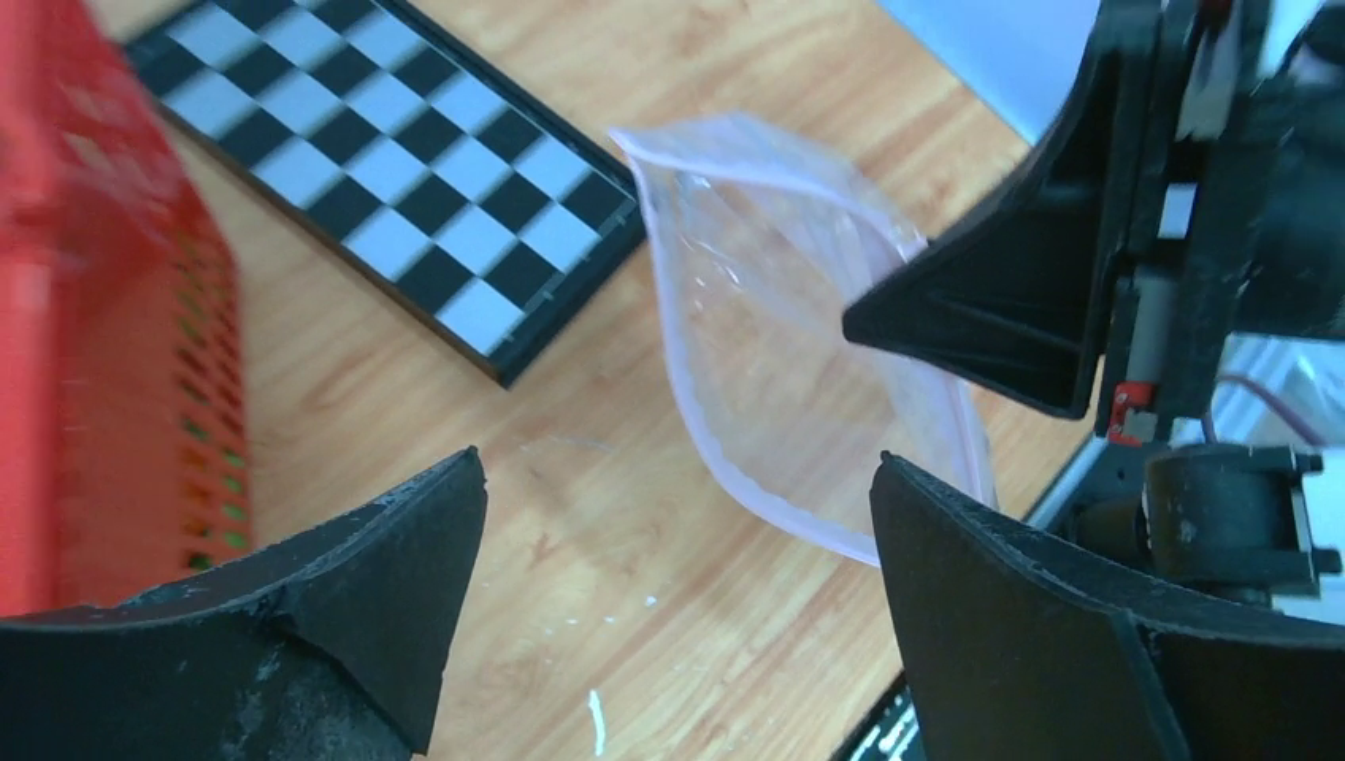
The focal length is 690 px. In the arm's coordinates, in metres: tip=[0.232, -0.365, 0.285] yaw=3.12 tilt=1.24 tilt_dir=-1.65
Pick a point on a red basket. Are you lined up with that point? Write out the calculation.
Red basket: at (124, 439)
Spot straight below the gripper: (608, 573)
Error right in the picture ≈ -0.180 m
Error up in the picture ≈ 0.028 m
Picture right, in the arm's axes = (cos(yaw), sin(yaw)) = (cos(3.12), sin(3.12)) = (-1.000, 0.022)
Picture up, in the arm's axes = (-sin(yaw), cos(yaw)) = (-0.022, -1.000)
Move = error right × picture right + error up × picture up = -0.180 × (-1.000, 0.022) + 0.028 × (-0.022, -1.000) = (0.179, -0.032) m
Target = tip + move = (0.232, -0.365) + (0.179, -0.032) = (0.411, -0.397) m
Length of the move = √(0.179² + (-0.032)²) = 0.182 m
Lined up (within 0.02 m)? 0.182 ≥ 0.02, so no
